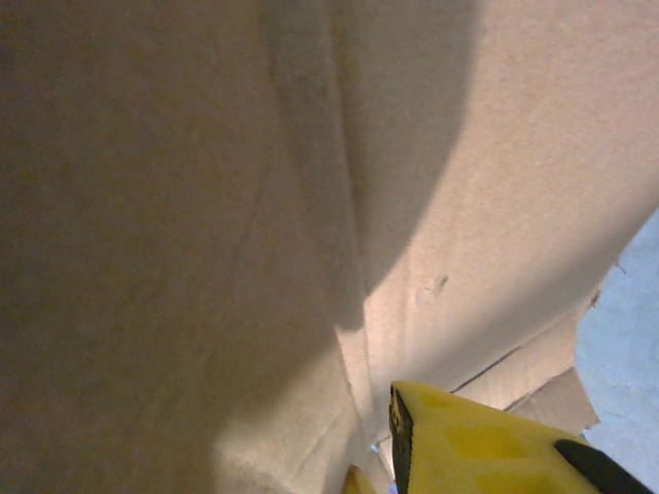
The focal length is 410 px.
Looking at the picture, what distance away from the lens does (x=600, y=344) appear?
478mm

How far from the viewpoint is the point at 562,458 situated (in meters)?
0.06

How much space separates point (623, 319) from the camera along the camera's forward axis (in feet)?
1.44

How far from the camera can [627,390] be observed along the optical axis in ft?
1.47

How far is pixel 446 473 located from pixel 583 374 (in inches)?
22.66

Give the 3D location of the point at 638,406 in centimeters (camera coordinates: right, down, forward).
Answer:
(34.3, 17.2, 43.8)

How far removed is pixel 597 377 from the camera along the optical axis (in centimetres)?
49.2

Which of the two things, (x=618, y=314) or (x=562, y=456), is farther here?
(x=618, y=314)

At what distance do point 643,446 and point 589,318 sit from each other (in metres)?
0.14

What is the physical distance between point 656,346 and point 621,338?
43 millimetres

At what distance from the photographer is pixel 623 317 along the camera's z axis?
0.44 m

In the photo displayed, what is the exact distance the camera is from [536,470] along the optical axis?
5.7 cm

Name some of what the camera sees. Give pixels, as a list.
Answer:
- creased cardboard (206, 206)

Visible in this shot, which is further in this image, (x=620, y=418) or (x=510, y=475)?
(x=620, y=418)

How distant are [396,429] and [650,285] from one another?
0.44 m

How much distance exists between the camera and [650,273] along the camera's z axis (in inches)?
15.53

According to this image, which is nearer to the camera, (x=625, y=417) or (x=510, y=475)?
(x=510, y=475)

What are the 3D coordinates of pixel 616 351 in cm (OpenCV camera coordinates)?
(33.2, 11.7, 45.6)
